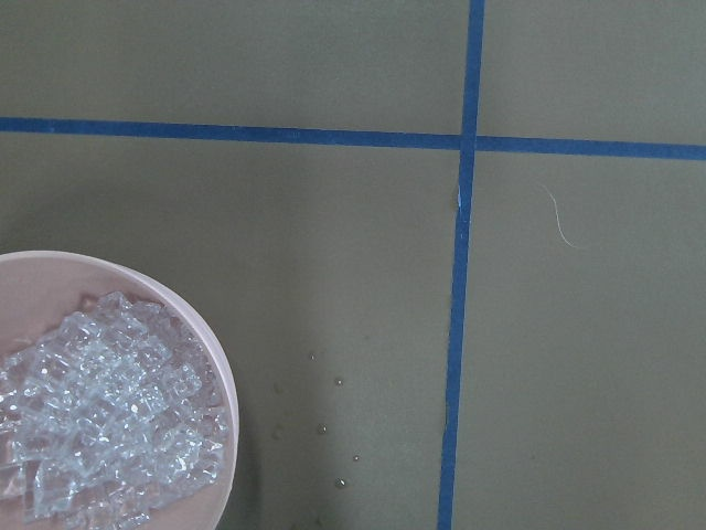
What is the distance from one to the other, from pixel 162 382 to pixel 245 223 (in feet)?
0.39

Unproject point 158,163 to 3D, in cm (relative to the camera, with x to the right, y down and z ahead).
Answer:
(-13.7, -7.0, 35.7)

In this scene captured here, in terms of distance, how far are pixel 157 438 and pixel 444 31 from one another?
0.33 m

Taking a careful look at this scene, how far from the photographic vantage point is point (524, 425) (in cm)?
36.5

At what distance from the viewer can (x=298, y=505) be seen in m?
0.37

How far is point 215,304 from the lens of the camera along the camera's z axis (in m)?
0.36

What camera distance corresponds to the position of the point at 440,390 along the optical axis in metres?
0.36

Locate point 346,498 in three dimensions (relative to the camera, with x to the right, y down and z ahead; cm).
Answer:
(-0.5, 17.1, 37.0)

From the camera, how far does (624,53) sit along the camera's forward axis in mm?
346

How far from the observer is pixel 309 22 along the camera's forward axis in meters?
0.35

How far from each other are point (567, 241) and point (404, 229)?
114 mm

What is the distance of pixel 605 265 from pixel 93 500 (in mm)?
375

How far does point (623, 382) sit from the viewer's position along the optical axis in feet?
1.19

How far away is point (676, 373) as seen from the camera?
360mm

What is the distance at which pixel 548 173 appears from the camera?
0.35 meters

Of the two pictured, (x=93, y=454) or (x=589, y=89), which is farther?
(x=589, y=89)

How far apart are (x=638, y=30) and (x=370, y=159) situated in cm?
20.1

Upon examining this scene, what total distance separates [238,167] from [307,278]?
9.1 cm

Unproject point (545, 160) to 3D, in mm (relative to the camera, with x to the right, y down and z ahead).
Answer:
(132, -71, 352)

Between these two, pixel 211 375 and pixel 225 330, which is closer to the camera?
pixel 211 375

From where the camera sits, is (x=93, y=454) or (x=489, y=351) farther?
(x=489, y=351)
